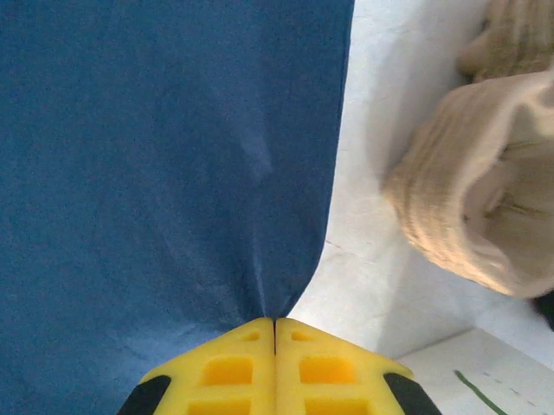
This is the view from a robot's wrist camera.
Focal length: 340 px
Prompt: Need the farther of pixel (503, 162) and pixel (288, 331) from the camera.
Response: pixel (503, 162)

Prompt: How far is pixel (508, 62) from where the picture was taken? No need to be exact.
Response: roughly 19 centimetres

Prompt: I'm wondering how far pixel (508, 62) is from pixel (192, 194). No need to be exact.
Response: roughly 19 centimetres

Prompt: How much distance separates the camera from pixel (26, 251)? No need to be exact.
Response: roughly 18 centimetres

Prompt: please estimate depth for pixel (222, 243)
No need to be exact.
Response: roughly 21 centimetres

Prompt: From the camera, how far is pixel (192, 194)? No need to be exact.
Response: roughly 20 centimetres

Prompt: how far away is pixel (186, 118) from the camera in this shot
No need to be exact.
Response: roughly 19 centimetres

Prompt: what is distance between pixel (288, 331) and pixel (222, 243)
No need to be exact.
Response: roughly 13 centimetres

